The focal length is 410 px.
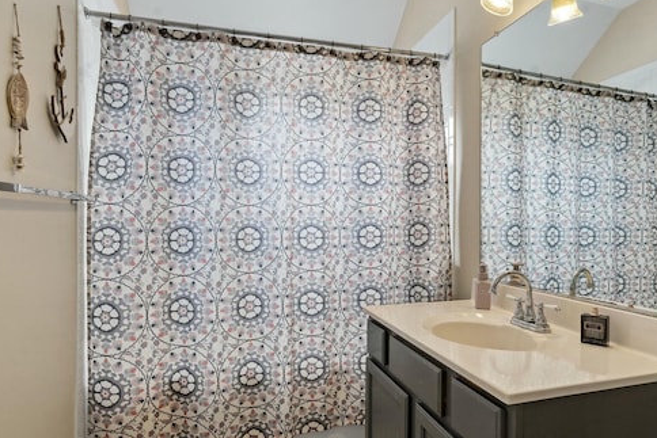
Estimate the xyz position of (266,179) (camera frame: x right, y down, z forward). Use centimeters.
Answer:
(-29, -19, 203)

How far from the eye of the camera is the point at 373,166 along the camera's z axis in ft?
6.98

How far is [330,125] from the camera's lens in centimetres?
210

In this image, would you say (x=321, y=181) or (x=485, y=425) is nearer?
(x=485, y=425)

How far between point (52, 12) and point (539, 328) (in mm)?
2120

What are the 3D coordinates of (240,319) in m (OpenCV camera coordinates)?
(-0.42, 0.49, 1.99)

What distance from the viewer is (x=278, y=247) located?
80.1 inches

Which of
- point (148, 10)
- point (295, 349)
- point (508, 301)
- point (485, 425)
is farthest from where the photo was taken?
point (148, 10)

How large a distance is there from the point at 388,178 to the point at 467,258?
0.59 meters

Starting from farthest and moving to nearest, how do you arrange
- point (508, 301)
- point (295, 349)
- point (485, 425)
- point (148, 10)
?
point (148, 10) → point (295, 349) → point (508, 301) → point (485, 425)

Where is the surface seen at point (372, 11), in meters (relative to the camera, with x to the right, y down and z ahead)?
(0.30, -1.36, 2.75)

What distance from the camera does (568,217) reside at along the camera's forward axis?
151 centimetres

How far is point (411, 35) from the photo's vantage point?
2692mm

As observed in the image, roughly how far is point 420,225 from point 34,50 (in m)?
1.72

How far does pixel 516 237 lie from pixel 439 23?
1356mm

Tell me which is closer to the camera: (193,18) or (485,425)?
(485,425)

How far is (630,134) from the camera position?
1.22m

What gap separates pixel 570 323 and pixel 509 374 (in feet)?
1.88

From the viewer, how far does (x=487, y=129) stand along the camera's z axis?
1.91m

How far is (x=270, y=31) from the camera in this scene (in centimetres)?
269

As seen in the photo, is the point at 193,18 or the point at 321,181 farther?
the point at 193,18

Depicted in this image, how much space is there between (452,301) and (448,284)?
199mm

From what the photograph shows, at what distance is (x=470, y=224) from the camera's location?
2.05 metres
